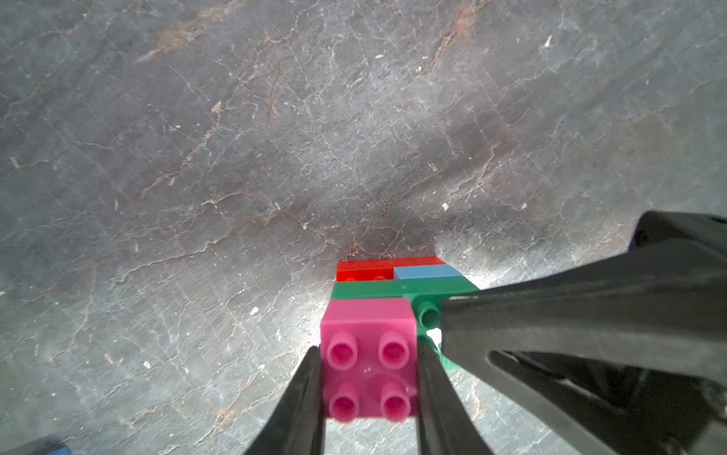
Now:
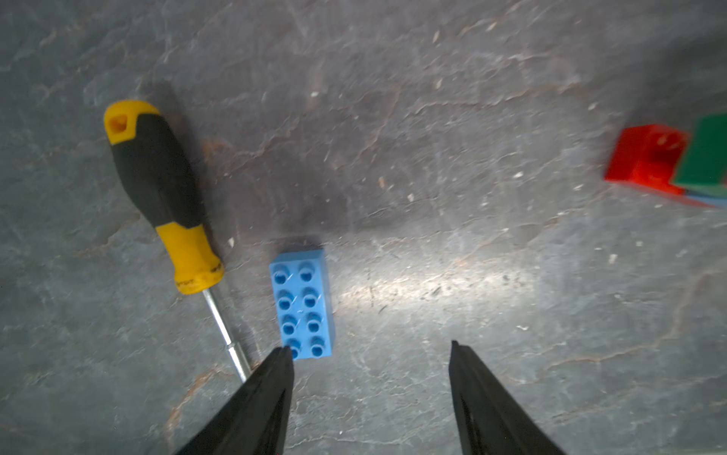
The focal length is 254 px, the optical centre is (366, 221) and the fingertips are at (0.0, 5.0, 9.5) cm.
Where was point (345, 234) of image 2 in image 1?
[86, 423]
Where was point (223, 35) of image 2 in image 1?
out of view
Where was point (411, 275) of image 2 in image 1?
[176, 442]
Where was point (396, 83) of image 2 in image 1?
[89, 258]
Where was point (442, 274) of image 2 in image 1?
[211, 431]
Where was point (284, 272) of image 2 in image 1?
out of view
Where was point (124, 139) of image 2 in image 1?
out of view
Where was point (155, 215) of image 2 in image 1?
out of view
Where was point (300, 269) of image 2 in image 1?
out of view
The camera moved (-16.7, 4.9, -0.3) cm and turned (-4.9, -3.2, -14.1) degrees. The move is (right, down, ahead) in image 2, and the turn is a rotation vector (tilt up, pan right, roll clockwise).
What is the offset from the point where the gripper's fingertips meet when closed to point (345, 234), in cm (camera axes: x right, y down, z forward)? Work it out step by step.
Match in image 1: (86, 423)
Lens distortion: small
Without the rotation = (86, 423) rotated by (4.9, 3.2, 14.1) degrees = (95, 317)
Shift in x = 95 - 345 = -250 px
Pixels from centre = 95 - 366 = -271 px
Depth = (focal length * move right - pixels from centre * move ahead) / shift = (254 * (-16.7) - (-271) * (-0.3)) / (-250) = (-4241.8 - 81.3) / (-250) = -4323.1 / (-250) = 17.3 cm
Right of the camera = (x - centre x) * depth / focal length = (345 - 366) * 17.3 / 254 = -1.4 cm
Down from the camera = (y - centre y) * depth / focal length = (234 - 221) * 17.3 / 254 = 0.9 cm
Offset = (right, down, depth) - fingertips = (-1.4, 0.9, 17.3) - (0.0, 5.0, 9.5) = (-1.4, -4.1, 7.8) cm
Between the fingers? no
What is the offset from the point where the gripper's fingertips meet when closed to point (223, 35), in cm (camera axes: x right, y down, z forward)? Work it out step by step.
Match in image 1: out of view, so can't triangulate
Depth by eye ≈ 15.2 cm
Right of the camera ≈ -8.6 cm
Down from the camera ≈ -10.5 cm
Offset = (right, down, depth) - fingertips = (-8.6, -10.5, 15.2) - (0.0, 5.0, 9.5) = (-8.6, -15.5, 5.7) cm
Between the fingers? no
